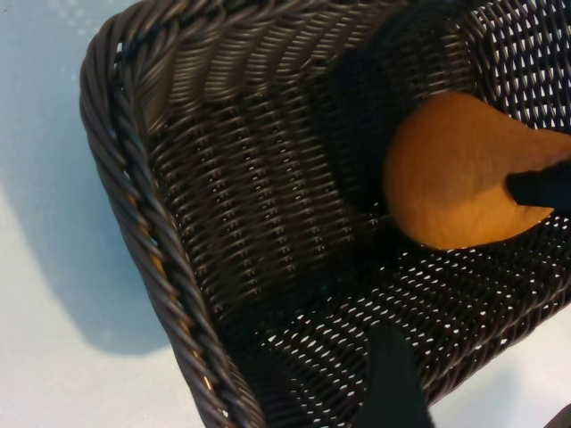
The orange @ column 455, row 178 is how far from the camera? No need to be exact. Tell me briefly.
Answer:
In this image, the depth of the orange @ column 455, row 178 is roughly 17 centimetres.
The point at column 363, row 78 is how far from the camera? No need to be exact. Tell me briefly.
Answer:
In this image, the depth of the point at column 363, row 78 is roughly 20 centimetres.
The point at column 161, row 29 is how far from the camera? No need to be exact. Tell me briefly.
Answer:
In this image, the depth of the point at column 161, row 29 is roughly 11 centimetres.
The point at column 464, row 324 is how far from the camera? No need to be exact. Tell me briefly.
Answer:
In this image, the depth of the point at column 464, row 324 is roughly 18 centimetres.
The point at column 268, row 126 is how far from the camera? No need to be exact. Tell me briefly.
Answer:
In this image, the depth of the point at column 268, row 126 is roughly 18 centimetres.
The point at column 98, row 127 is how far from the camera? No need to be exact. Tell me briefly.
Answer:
In this image, the depth of the point at column 98, row 127 is roughly 11 centimetres.
